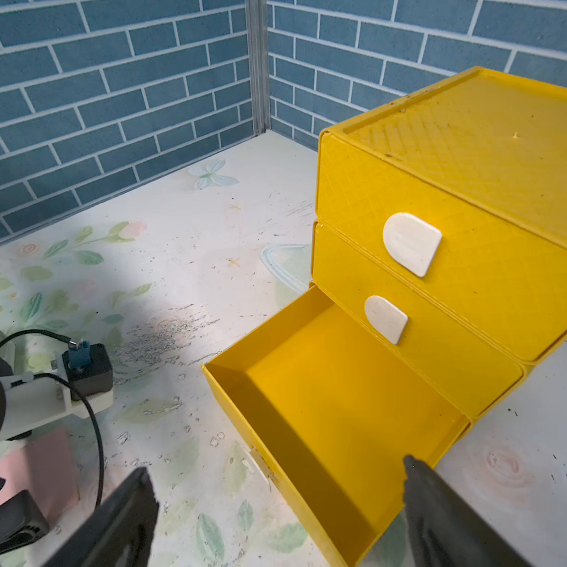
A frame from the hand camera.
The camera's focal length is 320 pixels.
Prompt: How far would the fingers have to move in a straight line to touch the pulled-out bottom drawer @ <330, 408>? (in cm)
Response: 25

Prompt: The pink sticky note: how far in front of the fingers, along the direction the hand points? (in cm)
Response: 14

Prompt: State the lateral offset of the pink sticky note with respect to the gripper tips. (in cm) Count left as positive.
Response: 22

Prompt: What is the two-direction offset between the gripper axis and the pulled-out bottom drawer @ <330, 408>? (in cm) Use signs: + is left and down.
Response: -6, 16

